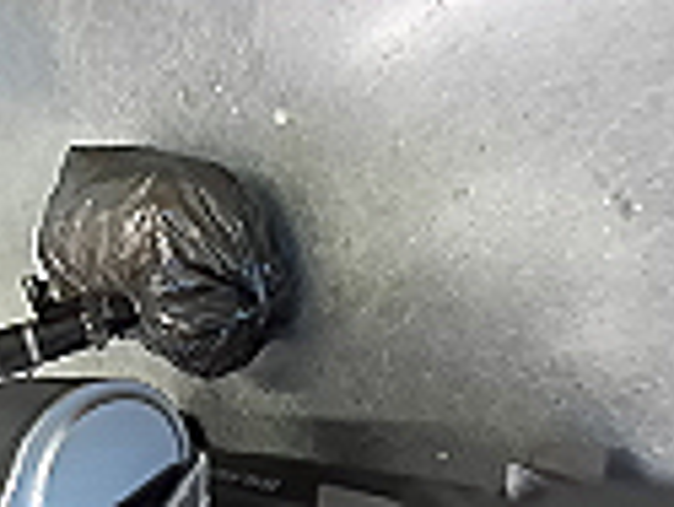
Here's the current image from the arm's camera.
Please compute the straight-line distance between the spot at x=655, y=434 and the floor near x=471, y=218. Reply in plain English. Approximately 226mm.
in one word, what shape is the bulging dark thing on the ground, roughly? round
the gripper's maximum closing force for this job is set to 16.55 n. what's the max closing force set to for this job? the maximum closing force is set to 16.55 n.
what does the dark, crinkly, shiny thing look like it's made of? thin black plastic
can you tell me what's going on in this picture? a dark, shiny plastic bag is on a speckled grey surface, with parts of the robot or gripper showing along the bottom and left edges.
